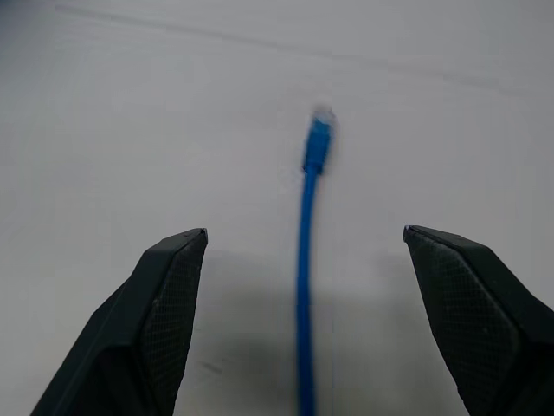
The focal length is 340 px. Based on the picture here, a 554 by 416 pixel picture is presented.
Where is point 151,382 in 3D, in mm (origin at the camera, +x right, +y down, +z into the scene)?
(-22, 32, 61)

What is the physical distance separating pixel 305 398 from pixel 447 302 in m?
0.050

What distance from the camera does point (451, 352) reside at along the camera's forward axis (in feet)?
0.249

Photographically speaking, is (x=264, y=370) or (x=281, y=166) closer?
(x=264, y=370)

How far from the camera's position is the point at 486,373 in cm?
6.4

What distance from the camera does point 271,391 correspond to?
99mm

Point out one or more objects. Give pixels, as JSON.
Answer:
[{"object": "blue cable", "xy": [305, 261]}]

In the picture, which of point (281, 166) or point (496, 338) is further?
point (281, 166)

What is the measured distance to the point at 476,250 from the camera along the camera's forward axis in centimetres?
7.5

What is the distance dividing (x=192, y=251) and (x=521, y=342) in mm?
71

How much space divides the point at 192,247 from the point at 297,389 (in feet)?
0.174

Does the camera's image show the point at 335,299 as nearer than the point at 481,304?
No

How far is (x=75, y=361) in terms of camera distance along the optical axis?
0.057 meters

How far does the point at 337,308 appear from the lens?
11.4 cm

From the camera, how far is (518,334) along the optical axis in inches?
2.27

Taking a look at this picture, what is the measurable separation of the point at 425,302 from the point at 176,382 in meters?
0.065

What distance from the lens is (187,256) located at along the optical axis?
0.083 metres

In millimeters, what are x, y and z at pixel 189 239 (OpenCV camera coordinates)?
(-21, 8, 87)
